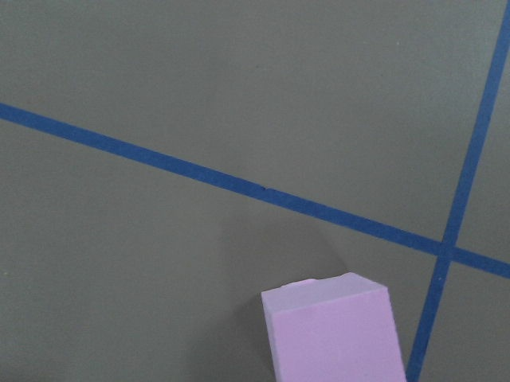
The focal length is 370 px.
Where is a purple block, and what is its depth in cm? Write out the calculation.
Location: (331, 332)
Opposite edges: (271, 345), (394, 324)
Apparent span = √((394 − 271)² + (345 − 324)²) = 125 px
Physical span ≈ 6.1 cm
Distance = focal length × physical span / apparent span = 370 × 6.1 / 125 = 18.1 cm
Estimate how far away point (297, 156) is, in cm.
24.5
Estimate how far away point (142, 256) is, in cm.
23.6
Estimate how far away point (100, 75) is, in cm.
24.1
